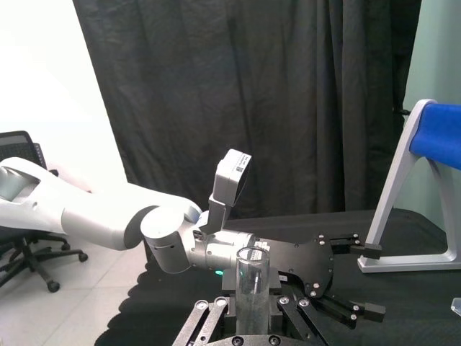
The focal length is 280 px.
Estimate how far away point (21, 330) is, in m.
1.466
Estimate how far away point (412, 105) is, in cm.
112.2
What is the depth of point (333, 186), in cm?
95.9
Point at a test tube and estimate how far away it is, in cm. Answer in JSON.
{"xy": [252, 268], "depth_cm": 14.2}
